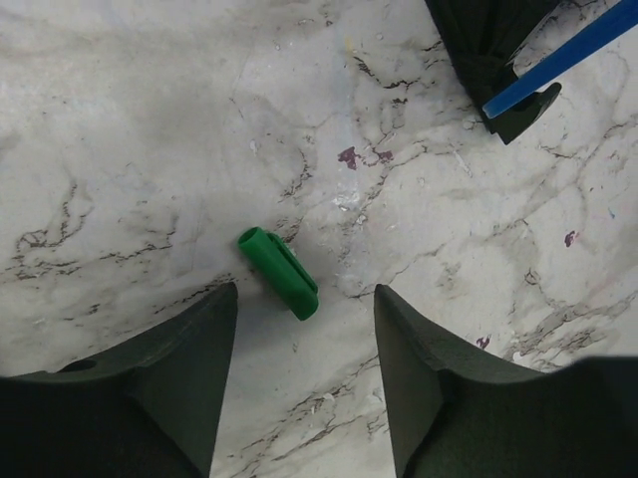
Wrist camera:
| the green marker cap at (280, 272) distance to camera (meters) | 0.14 |
| dist the green marker cap at (280, 272) to the surface at (418, 285) (meters) | 0.08 |
| distance the surface at (596, 259) to the surface at (237, 136) (meters) | 0.23 |
| the surface at (538, 256) depth (from camera) (meters) | 0.22 |
| the surface at (596, 259) depth from viewpoint (meters) | 0.24 |
| the surface at (418, 285) depth (from camera) (meters) | 0.19 |
| depth of the surface at (478, 182) (meters) | 0.19 |
| the surface at (191, 300) camera range (meters) | 0.15 |
